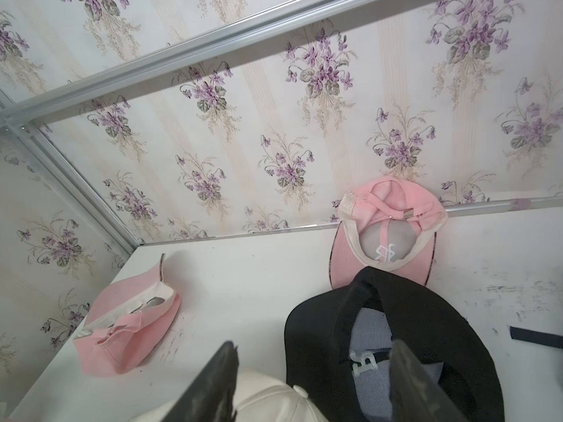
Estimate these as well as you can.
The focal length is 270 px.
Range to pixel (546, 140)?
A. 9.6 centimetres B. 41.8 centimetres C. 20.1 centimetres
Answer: B. 41.8 centimetres
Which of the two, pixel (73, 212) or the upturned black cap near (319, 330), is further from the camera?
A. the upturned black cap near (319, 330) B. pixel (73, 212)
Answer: B. pixel (73, 212)
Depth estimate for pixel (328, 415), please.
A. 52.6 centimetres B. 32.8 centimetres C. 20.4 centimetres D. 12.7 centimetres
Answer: B. 32.8 centimetres
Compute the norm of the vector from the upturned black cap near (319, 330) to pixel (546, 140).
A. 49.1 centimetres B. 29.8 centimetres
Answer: A. 49.1 centimetres
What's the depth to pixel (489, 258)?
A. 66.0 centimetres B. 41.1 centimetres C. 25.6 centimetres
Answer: B. 41.1 centimetres
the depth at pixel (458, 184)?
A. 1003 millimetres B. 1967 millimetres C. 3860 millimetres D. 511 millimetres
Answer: D. 511 millimetres
